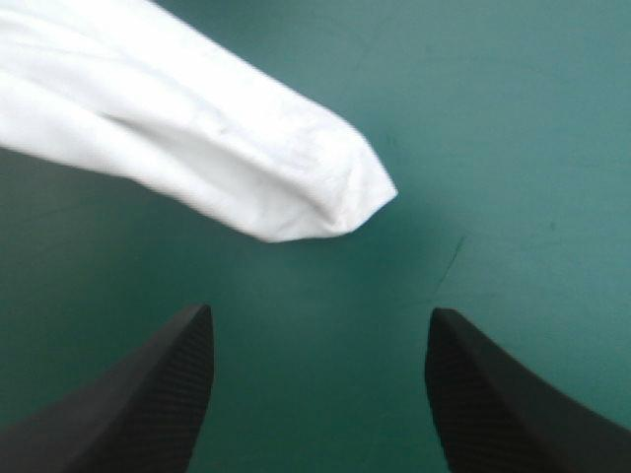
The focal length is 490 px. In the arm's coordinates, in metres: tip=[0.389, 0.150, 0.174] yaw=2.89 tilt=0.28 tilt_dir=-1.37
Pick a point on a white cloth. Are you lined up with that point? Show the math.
White cloth: pixel (114, 89)
Where the gripper would land: (342, 265)
Error right in the image ≈ -0.099 m
Error up in the image ≈ 0.073 m
Image right, in the arm's axes = (cos(yaw), sin(yaw)) = (cos(2.89), sin(2.89)) = (-0.969, 0.249)
Image up, in the arm's axes = (-sin(yaw), cos(yaw)) = (-0.249, -0.969)
Move = error right · image right + error up · image up = -0.099 · (-0.969, 0.249) + 0.073 · (-0.249, -0.969) = (0.078, -0.095) m
Target = tip + move = (0.389, 0.150) + (0.078, -0.095) = (0.467, 0.055) m
Length of the move = √(0.078² + (-0.095)²) = 0.123 m
Lined up (within 0.02 m)? 0.123 ≥ 0.02, so no
